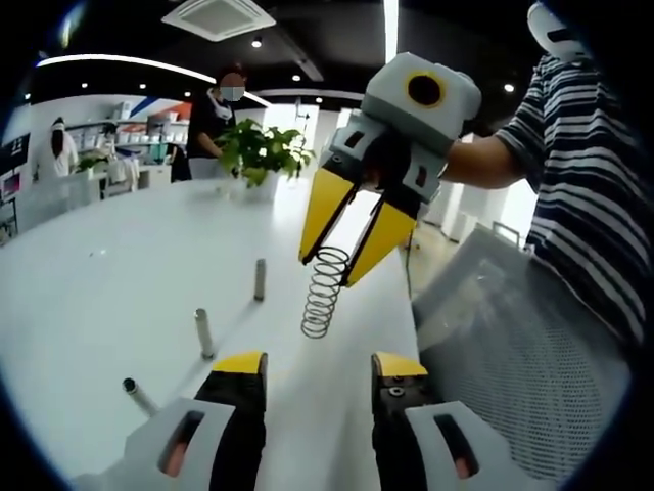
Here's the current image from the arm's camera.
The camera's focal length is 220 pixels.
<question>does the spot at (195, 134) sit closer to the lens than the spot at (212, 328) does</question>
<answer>no</answer>
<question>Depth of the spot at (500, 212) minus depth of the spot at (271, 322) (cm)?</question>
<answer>By about 297.0 centimetres.</answer>
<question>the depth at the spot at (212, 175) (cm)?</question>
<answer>123.5 centimetres, roughly.</answer>
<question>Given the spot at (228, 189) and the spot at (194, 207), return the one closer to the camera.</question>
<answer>The spot at (194, 207) is closer to the camera.</answer>
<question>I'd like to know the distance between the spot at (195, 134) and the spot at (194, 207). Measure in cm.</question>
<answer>roughly 84.4 centimetres</answer>
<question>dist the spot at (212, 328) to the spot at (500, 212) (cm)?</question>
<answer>It's about 480.3 centimetres.</answer>
